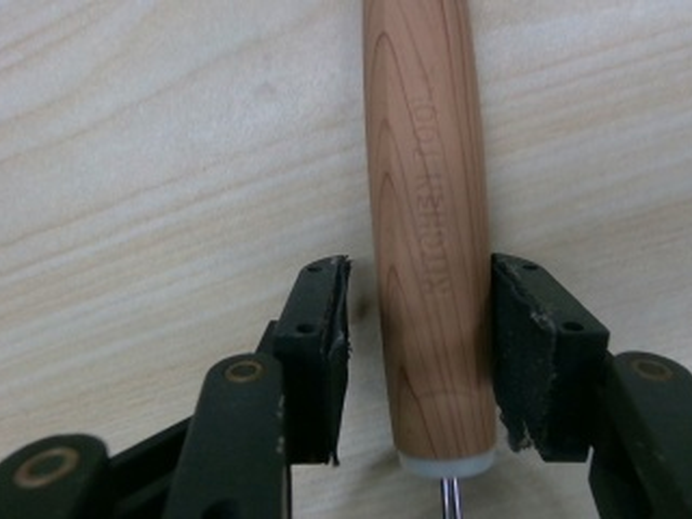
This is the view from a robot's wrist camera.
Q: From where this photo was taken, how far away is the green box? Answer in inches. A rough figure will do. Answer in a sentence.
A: I can't tell, because I don't see any green box.
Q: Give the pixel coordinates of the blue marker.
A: This photo doesn't show any blue marker.
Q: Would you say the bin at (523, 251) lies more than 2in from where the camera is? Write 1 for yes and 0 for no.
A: This photo doesn't show any bin.
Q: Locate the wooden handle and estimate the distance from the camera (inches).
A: (431, 228), 3in
